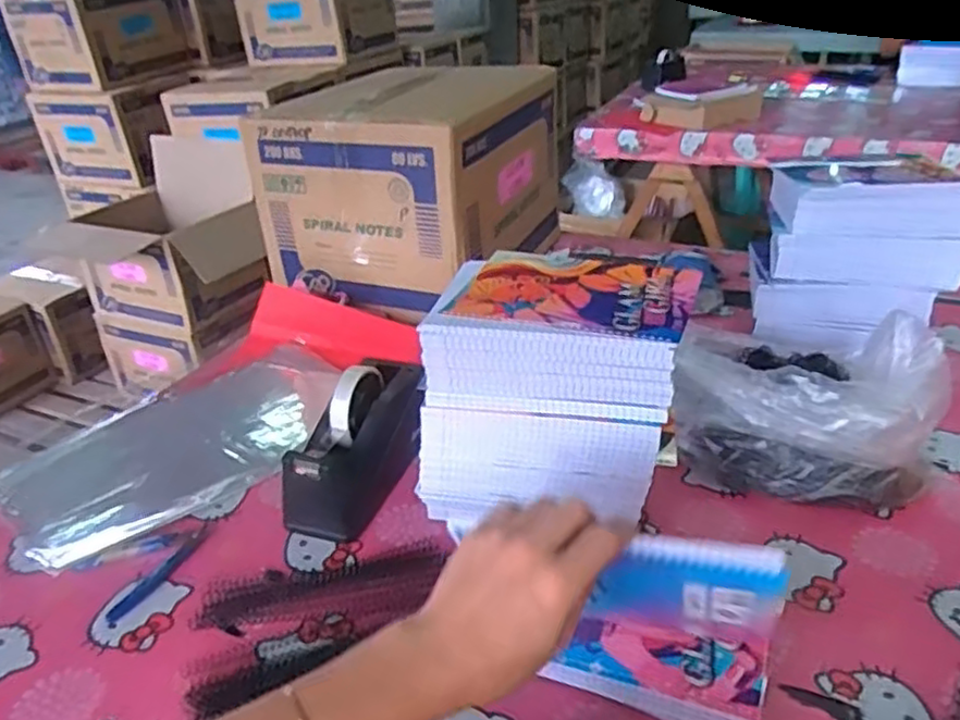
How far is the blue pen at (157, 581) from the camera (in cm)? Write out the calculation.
Edge pixels: (106, 622), (207, 530)
Actual span across the line of sight ≈ 12.5 cm
Span in the image = √((207 − 106)² + (622 − 530)²) = 137 px
Focal length ≈ 740 px
Depth = focal length × actual span / span in the image = 740 × 12.5 / 137 = 67.5 cm
